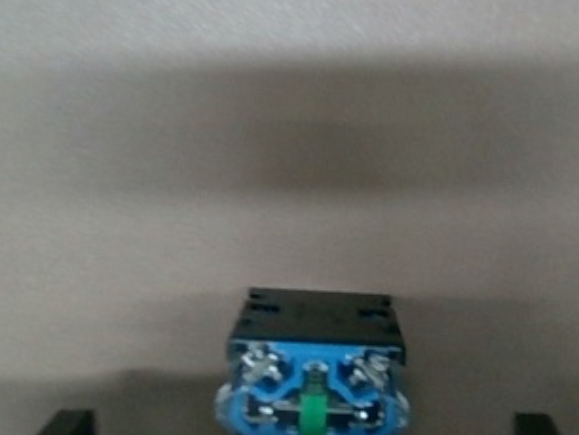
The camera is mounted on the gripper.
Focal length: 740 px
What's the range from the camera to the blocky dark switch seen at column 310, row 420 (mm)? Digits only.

146

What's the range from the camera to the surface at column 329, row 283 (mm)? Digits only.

168

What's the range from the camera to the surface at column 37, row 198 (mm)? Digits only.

165

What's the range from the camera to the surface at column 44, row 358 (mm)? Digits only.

175

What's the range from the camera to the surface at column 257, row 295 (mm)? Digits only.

166

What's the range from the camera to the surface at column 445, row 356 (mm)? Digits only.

171

